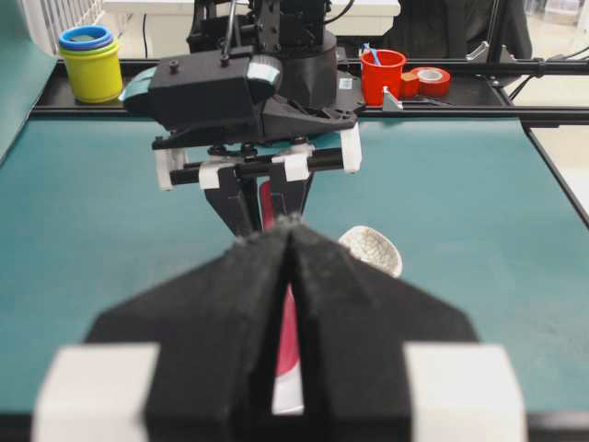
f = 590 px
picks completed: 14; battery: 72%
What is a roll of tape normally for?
It is normally used to stick, seal or bind things together.
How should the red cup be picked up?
Grip it gently around its sides and keep it upright so the things inside don't fall out.
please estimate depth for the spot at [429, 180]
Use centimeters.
69.2 cm or so.
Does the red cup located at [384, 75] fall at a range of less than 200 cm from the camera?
Yes.
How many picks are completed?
14 picks
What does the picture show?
A black robot arm with a gripper reaches over a teal table holding a white, round-ended object, with colourful cups and red tape at the back and another gripper close to the camera.
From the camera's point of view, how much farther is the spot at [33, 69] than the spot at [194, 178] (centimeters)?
The gap is 43.9 cm.
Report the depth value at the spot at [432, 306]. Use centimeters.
It's roughly 7.0 cm from the lens.
